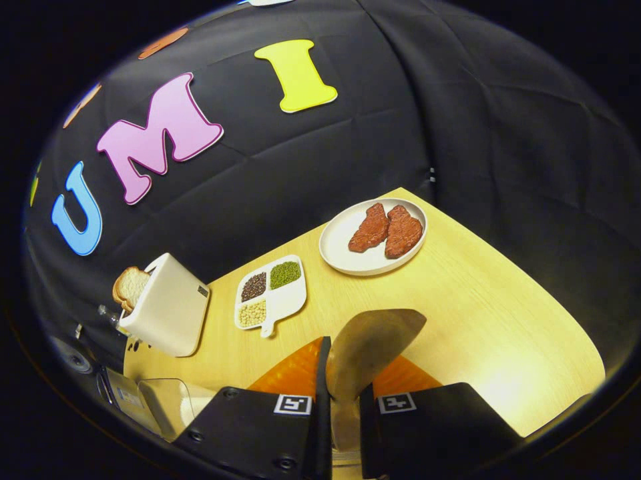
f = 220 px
1. How far is the spot at column 219, row 239 away from the white toaster seen at column 167, row 305 (centimeters)?
29.7 cm.
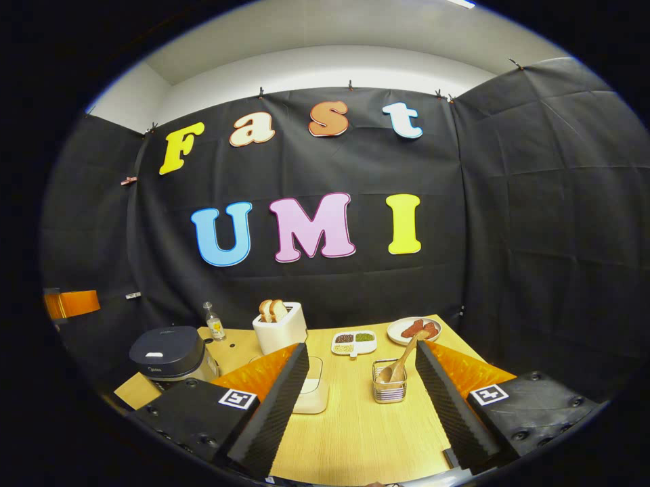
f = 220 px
2. How far is the round plate seen at column 397, row 331 away from the spot at column 271, row 234 (centimeters)?
70.4 cm.
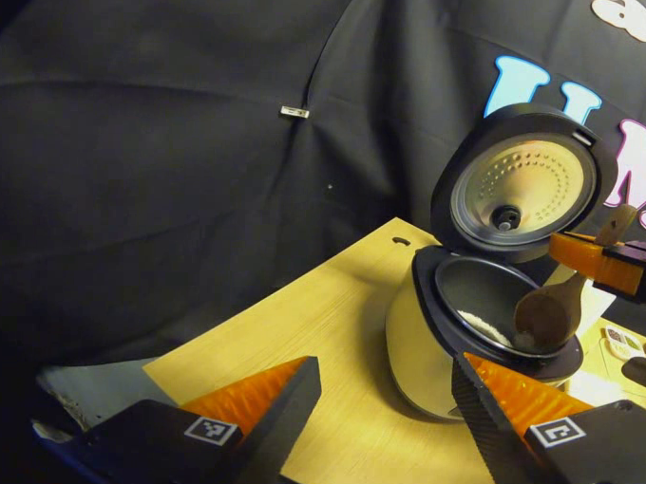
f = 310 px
3. How far is the wooden spoon seen at column 545, row 317 away from the wooden table seen at column 344, row 436 (centimeters)?
26.1 cm.
